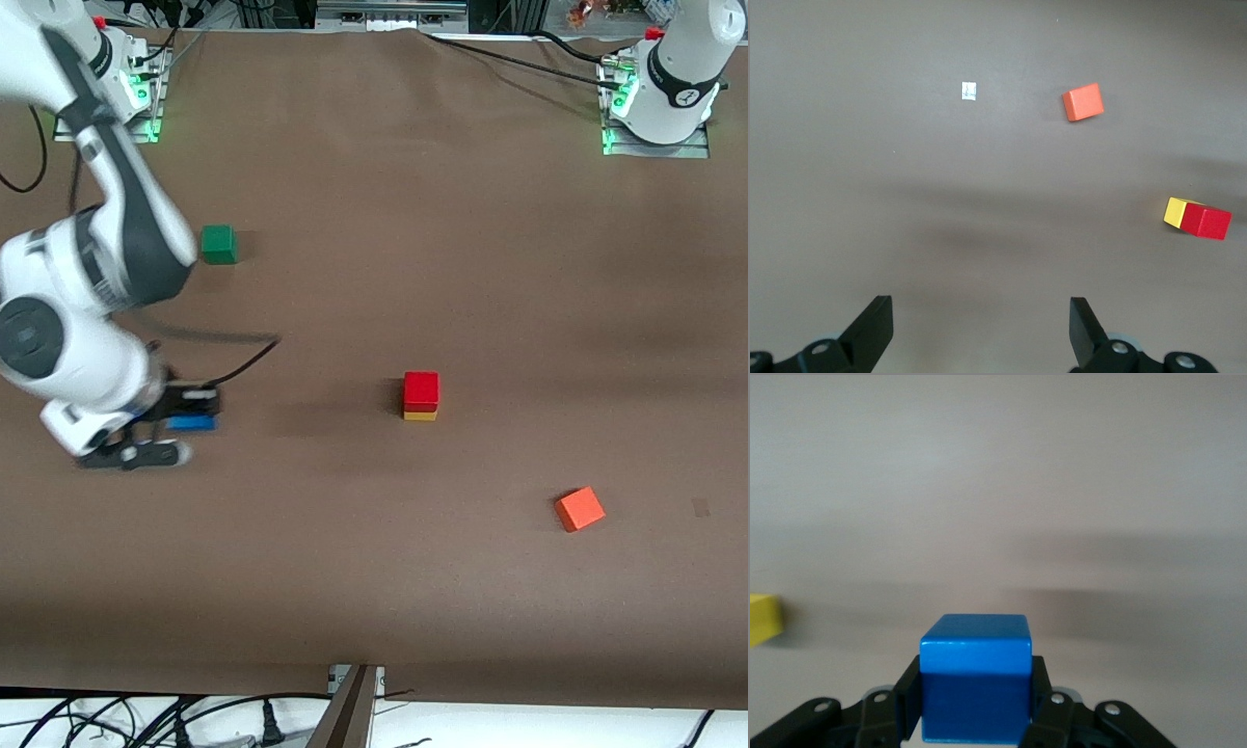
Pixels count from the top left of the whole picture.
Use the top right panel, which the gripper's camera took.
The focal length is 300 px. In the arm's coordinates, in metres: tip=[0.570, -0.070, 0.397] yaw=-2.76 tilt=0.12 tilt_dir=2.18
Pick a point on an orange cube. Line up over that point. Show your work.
Orange cube: pixel (1084, 102)
Spot straight below the gripper: (988, 178)
Gap right in the picture ≈ 0.161 m
Gap up in the picture ≈ 0.129 m
Picture right, in the arm's axes = (cos(yaw), sin(yaw)) = (cos(-2.76), sin(-2.76)) = (-0.928, -0.372)
Picture up, in the arm's axes = (-sin(yaw), cos(yaw)) = (0.372, -0.928)
Move = gap right × picture right + gap up × picture up = 0.161 × (-0.928, -0.372) + 0.129 × (0.372, -0.928) = (-0.101, -0.180) m
Target = tip + move = (0.570, -0.070) + (-0.101, -0.180) = (0.469, -0.250) m
Distance to move = √((-0.101)² + (-0.180)²) = 0.206 m
Lined up already (within 0.02 m)? 0.206 ≥ 0.02, so no
